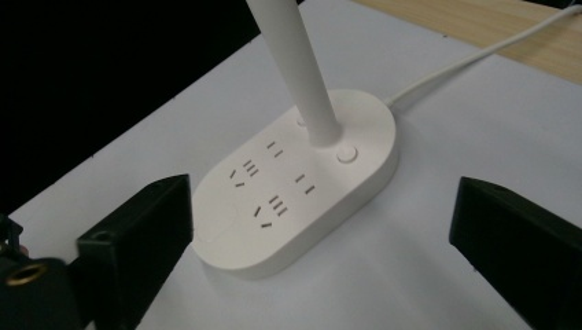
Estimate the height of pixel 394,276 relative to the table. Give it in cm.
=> approximately 0.0cm
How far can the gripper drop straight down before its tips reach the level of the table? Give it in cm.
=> approximately 11.2cm
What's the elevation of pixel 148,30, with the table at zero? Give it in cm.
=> approximately 6.1cm
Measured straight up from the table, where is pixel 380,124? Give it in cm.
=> approximately 3.0cm
